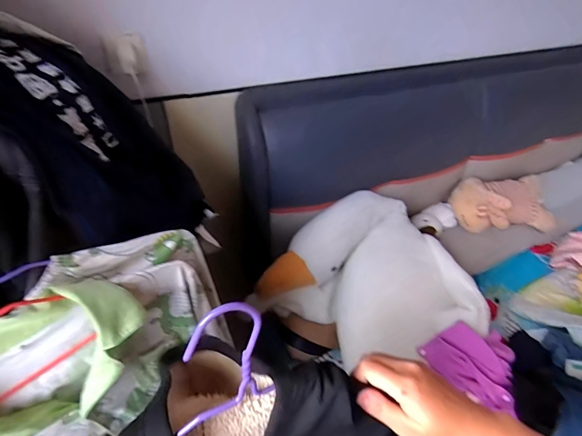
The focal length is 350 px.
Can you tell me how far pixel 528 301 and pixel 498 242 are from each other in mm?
242

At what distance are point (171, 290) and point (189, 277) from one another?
0.106 ft

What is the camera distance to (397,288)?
0.990 metres

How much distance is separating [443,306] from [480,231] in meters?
0.586

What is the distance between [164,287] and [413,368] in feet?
1.116

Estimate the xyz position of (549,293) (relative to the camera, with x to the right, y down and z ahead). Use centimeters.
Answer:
(97.9, 28.7, 132.8)

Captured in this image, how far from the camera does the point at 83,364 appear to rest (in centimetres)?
47.0

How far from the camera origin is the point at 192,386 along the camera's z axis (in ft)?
1.539

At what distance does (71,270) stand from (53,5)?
2.357ft

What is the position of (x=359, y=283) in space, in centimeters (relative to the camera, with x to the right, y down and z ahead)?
(19.9, 19.1, 101.7)

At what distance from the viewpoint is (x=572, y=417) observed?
719 mm

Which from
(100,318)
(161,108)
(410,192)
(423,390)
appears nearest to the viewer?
(423,390)

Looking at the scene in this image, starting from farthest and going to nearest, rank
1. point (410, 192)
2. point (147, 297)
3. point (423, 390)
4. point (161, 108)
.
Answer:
point (410, 192), point (161, 108), point (147, 297), point (423, 390)

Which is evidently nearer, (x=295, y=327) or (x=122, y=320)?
(x=122, y=320)

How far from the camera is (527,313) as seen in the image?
1.241 metres

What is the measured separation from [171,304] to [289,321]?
632 mm

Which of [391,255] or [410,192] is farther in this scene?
[410,192]

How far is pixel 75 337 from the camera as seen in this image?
0.449 metres

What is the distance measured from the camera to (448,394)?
0.334m

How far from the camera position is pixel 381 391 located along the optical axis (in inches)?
13.17

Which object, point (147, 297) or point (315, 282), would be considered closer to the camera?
point (147, 297)

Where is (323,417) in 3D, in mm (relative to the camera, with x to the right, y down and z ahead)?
(29, 176, 309)

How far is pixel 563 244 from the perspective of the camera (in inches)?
59.11
